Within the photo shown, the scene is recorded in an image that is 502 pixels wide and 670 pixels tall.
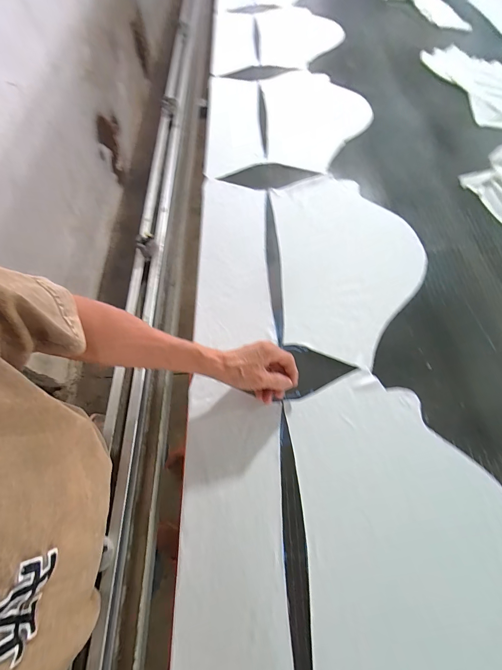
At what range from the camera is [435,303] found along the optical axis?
56.2cm

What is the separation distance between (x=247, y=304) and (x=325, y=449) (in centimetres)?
28.7

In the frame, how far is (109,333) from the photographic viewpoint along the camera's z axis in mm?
371

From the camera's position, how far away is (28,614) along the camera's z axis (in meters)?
0.23

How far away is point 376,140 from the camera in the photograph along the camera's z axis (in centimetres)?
78.7

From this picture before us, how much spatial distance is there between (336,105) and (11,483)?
4.296 ft

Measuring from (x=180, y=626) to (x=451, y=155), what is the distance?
1.08m

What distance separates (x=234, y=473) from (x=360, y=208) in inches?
23.59

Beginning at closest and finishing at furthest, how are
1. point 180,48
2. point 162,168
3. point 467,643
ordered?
point 467,643 → point 162,168 → point 180,48

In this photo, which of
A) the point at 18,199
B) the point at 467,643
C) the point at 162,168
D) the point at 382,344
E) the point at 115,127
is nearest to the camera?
the point at 467,643

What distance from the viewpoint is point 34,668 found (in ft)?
0.77

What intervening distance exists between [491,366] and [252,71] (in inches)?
43.82

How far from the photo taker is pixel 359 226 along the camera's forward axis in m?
0.65

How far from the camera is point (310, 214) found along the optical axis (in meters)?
0.68

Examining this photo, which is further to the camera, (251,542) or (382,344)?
(382,344)

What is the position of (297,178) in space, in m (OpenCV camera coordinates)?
(0.112, -0.379, 0.738)

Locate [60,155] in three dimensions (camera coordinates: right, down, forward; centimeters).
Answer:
(-76.7, -72.3, 122.7)

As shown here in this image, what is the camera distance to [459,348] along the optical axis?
523 millimetres

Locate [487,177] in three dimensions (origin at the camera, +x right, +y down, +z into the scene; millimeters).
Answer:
(552, -368, 710)

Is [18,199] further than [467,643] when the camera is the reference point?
Yes

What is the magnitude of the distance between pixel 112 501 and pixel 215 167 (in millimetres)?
1158

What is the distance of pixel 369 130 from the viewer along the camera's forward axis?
81.1cm

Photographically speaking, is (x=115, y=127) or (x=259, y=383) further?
(x=115, y=127)
